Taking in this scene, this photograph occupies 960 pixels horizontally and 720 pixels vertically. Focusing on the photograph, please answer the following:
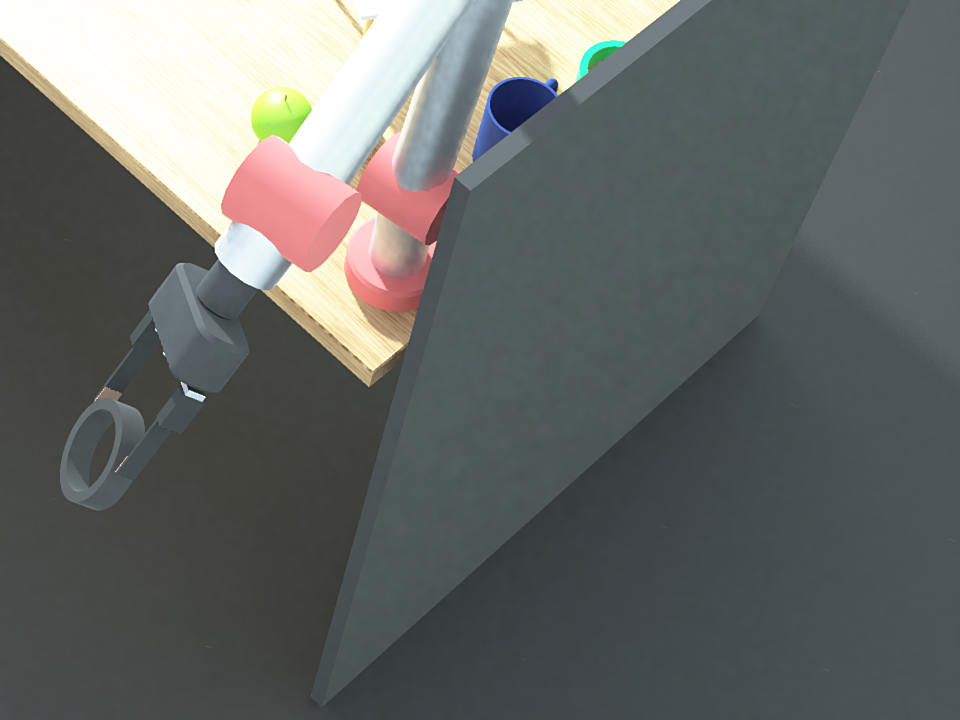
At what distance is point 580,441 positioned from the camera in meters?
3.38

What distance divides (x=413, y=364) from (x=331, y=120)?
47.7cm

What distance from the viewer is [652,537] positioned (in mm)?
3484

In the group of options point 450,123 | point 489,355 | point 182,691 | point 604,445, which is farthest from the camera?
point 604,445

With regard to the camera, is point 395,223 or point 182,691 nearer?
point 395,223

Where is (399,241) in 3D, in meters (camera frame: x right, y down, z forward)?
(-0.083, -0.122, 2.651)

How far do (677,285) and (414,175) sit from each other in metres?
0.71

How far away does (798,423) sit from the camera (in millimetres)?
3622

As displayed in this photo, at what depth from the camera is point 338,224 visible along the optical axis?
215.6 centimetres

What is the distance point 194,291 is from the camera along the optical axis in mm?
2201

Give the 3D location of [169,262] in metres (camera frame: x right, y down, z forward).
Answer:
(-0.431, -0.135, 3.585)

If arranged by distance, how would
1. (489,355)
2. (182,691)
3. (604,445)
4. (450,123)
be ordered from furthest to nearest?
1. (604,445)
2. (182,691)
3. (489,355)
4. (450,123)

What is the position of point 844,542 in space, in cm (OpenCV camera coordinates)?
(49.8, 24.9, 353.2)

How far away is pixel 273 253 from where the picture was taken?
215.3 centimetres

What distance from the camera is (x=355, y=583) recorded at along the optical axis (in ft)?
9.79

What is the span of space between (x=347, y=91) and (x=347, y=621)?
104.5cm

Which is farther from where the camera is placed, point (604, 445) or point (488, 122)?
point (604, 445)

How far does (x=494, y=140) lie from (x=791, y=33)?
1.132ft

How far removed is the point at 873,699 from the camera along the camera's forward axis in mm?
3411

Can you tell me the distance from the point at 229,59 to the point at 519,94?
327 mm

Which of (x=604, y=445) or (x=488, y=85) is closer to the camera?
(x=488, y=85)

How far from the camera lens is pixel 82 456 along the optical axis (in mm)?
2301

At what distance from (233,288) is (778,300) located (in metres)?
1.68
